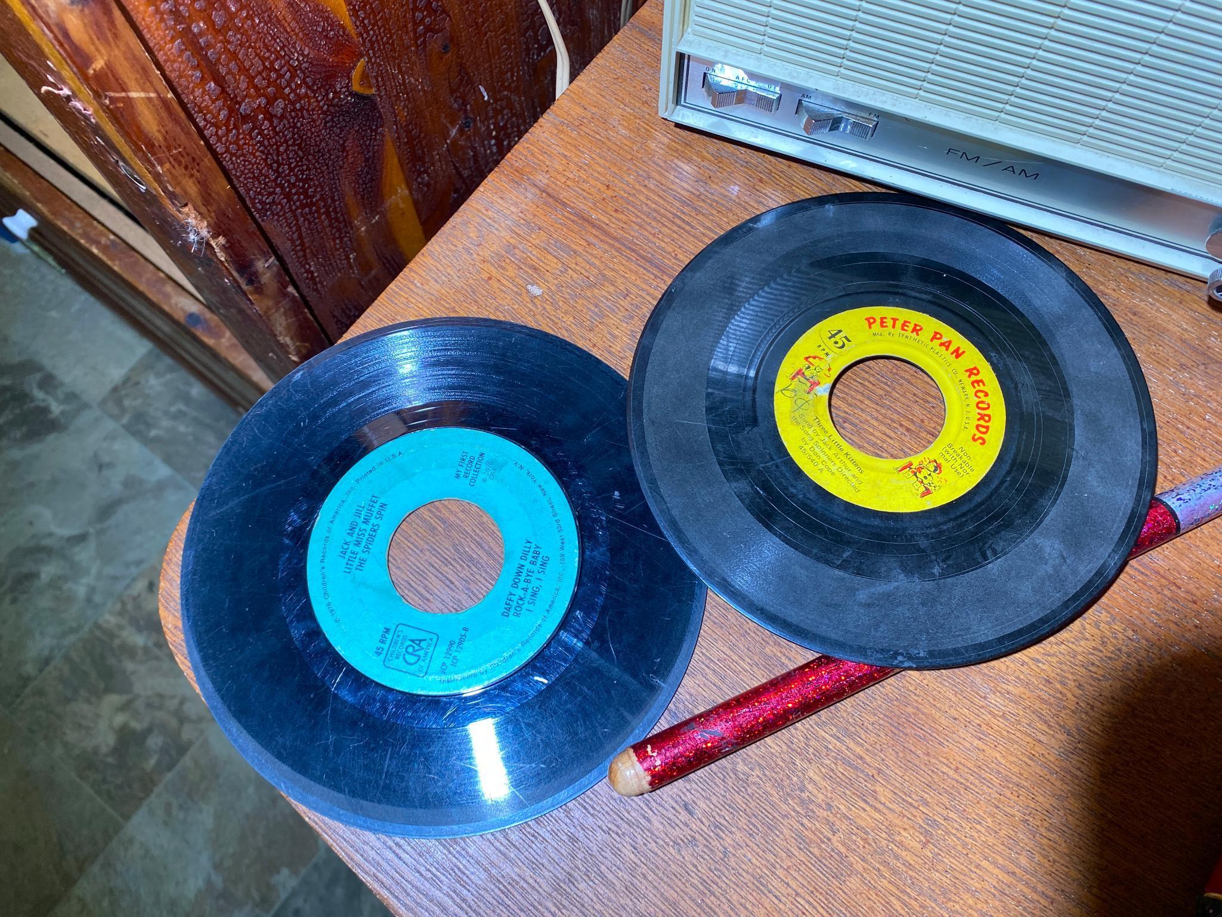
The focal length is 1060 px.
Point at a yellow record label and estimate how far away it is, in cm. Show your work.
Pixel: (876, 472)
Endpoints: (779, 372), (999, 445)
Span in the image = √((999 − 779)² + (445 − 372)²) = 232 px
True span ≈ 7.9 cm
Depth = focal length × true span / span in the image = 1060 × 7.9 / 232 = 36.1 cm
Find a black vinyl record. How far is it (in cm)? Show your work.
Pixel: (397, 660)
Endpoints: (397, 833), (475, 319)
Span in the image = √((475 − 397)² + (833 − 319)²) = 520 px
True span ≈ 17.1 cm
Depth = focal length × true span / span in the image = 1060 × 17.1 / 520 = 34.9 cm
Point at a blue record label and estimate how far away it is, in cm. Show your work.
Pixel: (411, 627)
Endpoints: (333, 645), (555, 478)
Span in the image = √((555 − 333)² + (645 − 478)²) = 278 px
True span ≈ 9.2 cm
Depth = focal length × true span / span in the image = 1060 × 9.2 / 278 = 35.1 cm
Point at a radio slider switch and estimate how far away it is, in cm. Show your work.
Pixel: (835, 121)
Endpoints: (798, 113), (876, 126)
Span in the image = √((876 − 798)² + (126 − 113)²) = 79 px
True span ≈ 2.8 cm
Depth = focal length × true span / span in the image = 1060 × 2.8 / 79 = 37.6 cm
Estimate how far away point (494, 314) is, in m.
0.388
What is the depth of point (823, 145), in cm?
38.0
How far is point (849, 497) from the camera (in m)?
0.348
